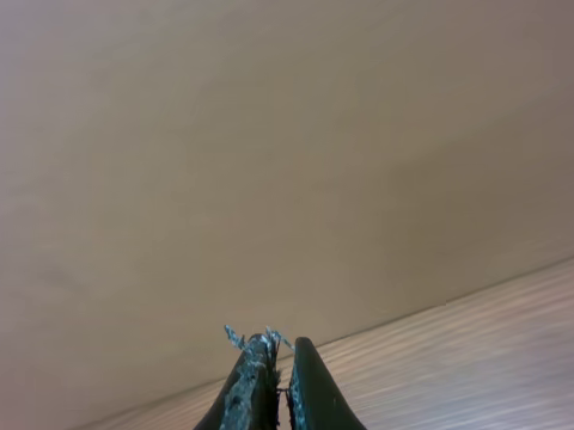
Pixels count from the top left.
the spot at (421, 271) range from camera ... 467 millimeters.
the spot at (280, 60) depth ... 295 millimeters.
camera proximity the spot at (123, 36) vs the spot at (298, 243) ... The spot at (123, 36).
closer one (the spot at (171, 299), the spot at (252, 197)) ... The spot at (252, 197).
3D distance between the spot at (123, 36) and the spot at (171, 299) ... 301 millimeters.
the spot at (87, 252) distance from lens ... 409 millimeters.
